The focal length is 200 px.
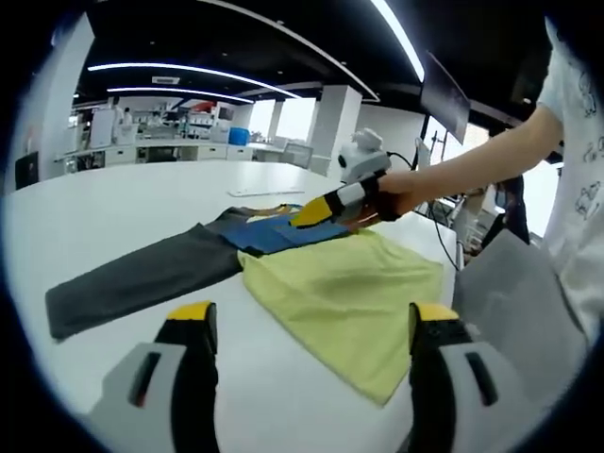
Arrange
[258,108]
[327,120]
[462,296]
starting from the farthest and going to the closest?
[258,108] → [327,120] → [462,296]

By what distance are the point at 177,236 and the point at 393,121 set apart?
562.0 centimetres

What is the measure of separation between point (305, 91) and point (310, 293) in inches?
243.90

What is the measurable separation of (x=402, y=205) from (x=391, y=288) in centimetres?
13.6

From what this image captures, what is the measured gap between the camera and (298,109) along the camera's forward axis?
5.481 m

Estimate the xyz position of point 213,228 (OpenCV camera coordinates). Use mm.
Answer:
(-178, 13, 335)

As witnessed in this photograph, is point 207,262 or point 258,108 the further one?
point 258,108

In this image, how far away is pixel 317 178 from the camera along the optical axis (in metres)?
1.087

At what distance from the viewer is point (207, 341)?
0.236 feet

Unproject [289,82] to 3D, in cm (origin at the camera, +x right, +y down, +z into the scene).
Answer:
(-61.5, -393.7, 461.4)

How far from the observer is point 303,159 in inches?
115.07

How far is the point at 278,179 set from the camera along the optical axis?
2.784 ft

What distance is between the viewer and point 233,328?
0.563 ft

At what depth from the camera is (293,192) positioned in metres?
0.709

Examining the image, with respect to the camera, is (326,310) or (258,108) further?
(258,108)

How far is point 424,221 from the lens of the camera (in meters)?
0.791

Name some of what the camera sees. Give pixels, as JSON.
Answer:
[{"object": "blue band", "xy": [278, 231]}, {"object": "white table", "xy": [113, 203]}, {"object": "dark grey sleeve", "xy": [142, 274]}]

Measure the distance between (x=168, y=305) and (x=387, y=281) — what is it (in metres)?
0.323
